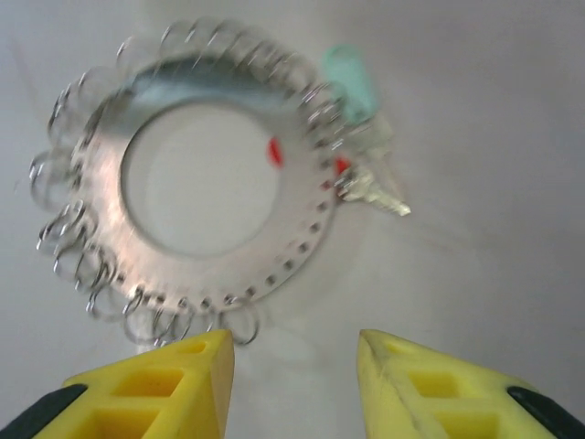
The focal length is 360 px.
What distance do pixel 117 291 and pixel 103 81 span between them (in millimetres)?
116

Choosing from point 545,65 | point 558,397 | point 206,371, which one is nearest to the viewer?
point 206,371

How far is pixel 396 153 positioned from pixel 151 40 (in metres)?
0.15

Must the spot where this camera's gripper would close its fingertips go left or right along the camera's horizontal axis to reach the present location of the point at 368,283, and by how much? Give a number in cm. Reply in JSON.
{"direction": "right", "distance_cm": 3.8}

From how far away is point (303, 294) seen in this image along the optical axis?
0.18 metres

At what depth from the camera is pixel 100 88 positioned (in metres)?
0.20

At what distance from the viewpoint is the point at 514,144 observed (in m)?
0.19

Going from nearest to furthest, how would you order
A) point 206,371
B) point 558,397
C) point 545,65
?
point 206,371, point 558,397, point 545,65

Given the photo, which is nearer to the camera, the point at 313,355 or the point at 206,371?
the point at 206,371

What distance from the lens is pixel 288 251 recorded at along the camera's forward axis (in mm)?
182

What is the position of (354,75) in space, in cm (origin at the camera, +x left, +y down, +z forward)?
(-3.5, -8.0, 19.8)

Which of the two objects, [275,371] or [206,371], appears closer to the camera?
[206,371]

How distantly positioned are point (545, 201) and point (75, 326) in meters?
0.25

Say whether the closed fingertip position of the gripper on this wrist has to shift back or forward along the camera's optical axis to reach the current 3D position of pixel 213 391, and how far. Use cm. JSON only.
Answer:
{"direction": "back", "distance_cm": 2.0}

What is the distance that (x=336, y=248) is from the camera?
0.18 metres

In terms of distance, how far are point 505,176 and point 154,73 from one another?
19.9 centimetres

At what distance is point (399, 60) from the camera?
199 mm

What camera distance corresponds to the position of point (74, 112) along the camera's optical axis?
0.643 feet

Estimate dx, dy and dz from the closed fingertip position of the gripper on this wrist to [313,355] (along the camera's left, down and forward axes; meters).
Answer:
(-0.010, 0.033, 0.081)

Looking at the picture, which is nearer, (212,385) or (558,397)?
(212,385)

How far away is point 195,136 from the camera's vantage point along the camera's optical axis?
0.19 metres

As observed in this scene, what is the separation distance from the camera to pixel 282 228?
0.18m

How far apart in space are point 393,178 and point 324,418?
0.405ft

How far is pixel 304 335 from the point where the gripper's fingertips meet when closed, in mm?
86

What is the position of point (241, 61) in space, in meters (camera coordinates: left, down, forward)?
(0.027, -0.088, 0.200)

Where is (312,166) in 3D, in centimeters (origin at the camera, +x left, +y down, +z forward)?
(-1.1, -2.8, 19.0)

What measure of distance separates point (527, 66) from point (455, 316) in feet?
0.47
